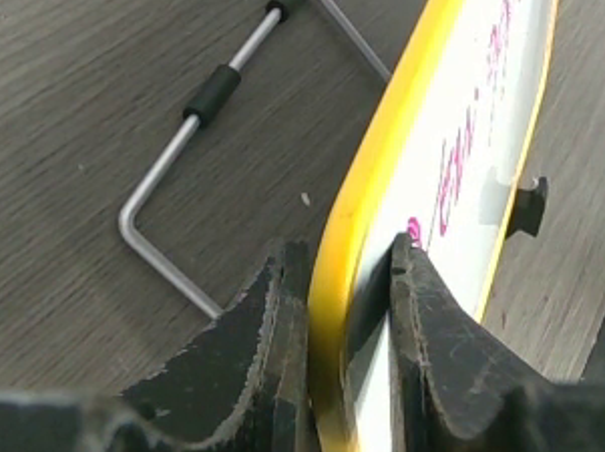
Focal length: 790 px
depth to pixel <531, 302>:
0.417 m
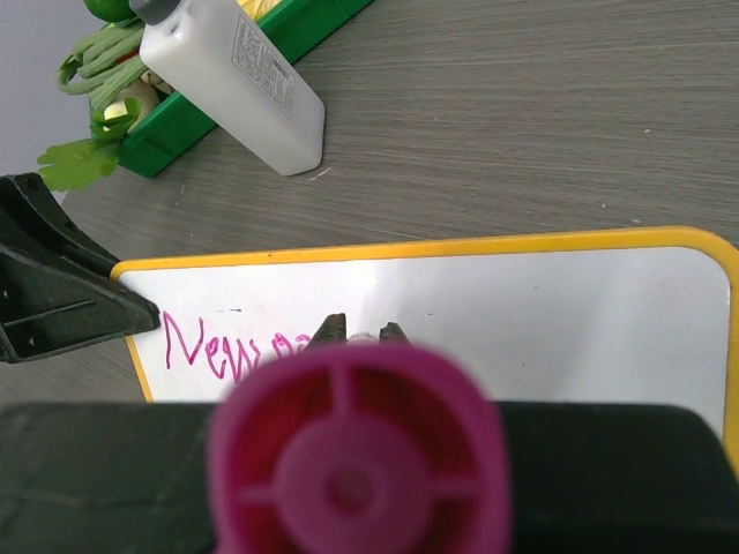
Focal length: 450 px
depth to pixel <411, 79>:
0.394 m
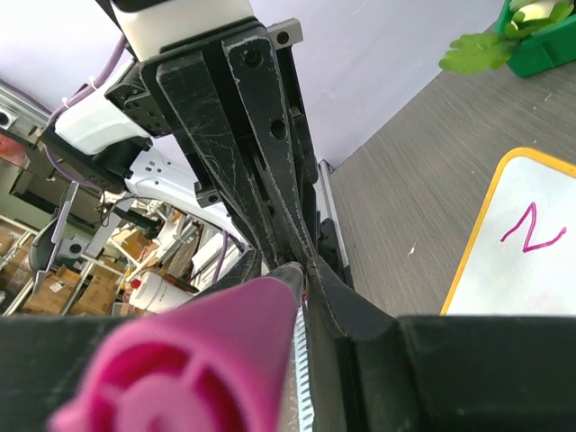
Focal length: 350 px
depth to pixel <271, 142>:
0.165 m
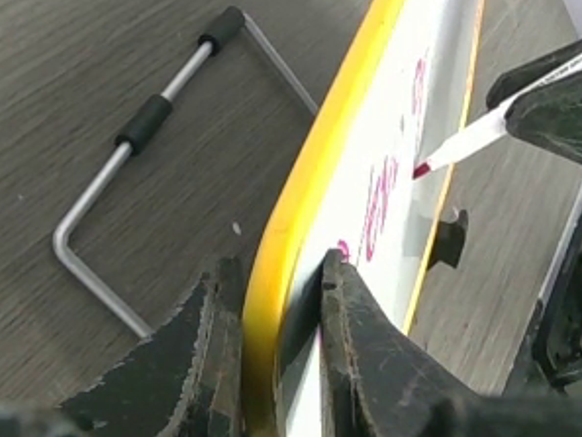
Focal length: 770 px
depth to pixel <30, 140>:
0.256 m
